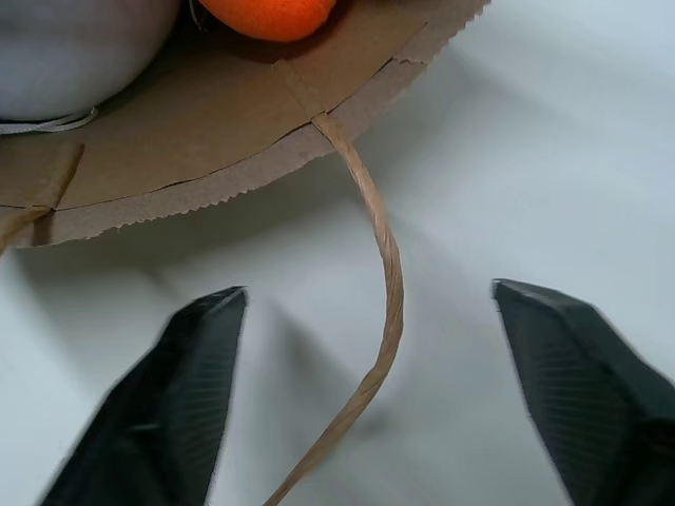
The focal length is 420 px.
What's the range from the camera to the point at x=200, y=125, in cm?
12.6 cm, roughly.
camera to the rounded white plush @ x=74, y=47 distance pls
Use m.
The camera is 0.122 m from the rounded white plush @ x=74, y=47.
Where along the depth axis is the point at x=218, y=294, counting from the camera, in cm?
The camera is 9.2 cm from the point at x=218, y=294.
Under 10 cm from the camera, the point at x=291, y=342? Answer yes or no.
No.
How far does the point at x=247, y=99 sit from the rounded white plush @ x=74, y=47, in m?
Roughly 0.052 m.
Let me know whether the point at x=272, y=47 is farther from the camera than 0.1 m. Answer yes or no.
Yes.
